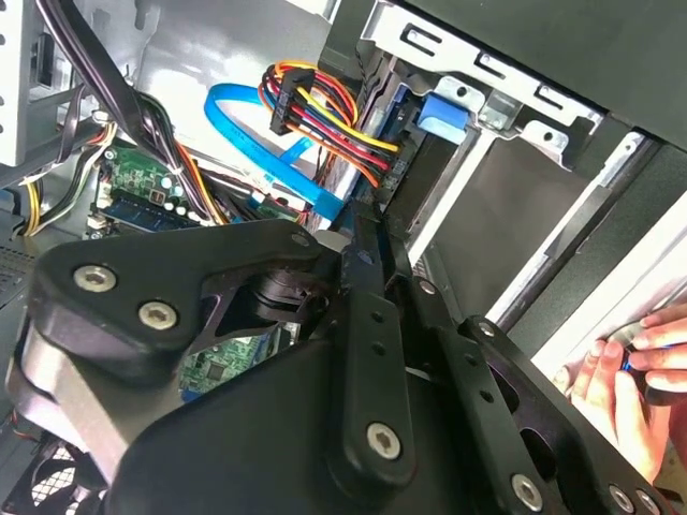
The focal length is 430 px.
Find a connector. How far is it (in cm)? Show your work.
Location: (298, 77)
Edge pixels: (280, 134), (302, 69)
Size in the image = √((302 - 280)² + (134 - 69)²) = 69 px
True size ≈ 2.5 cm
Distance = focal length × true size / size in the image = 430 × 2.5 / 69 = 15.6 cm
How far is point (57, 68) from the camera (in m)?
0.269
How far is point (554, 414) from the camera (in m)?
0.096
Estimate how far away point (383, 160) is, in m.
0.156
